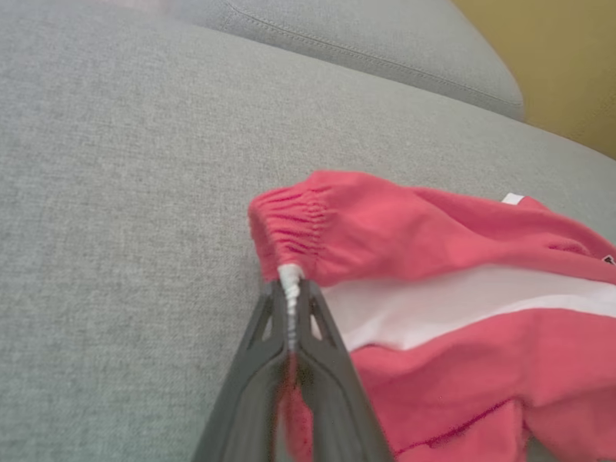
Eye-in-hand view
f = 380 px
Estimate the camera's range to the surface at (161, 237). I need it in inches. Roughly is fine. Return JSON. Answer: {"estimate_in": 6}
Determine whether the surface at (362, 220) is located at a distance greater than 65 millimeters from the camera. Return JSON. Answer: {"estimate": true}
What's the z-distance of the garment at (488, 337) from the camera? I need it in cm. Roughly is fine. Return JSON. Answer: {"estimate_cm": 12}
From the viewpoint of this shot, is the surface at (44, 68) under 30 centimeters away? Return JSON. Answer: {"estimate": true}
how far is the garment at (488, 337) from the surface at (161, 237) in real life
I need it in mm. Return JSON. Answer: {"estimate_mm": 126}
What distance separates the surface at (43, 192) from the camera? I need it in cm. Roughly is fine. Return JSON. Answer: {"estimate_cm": 14}
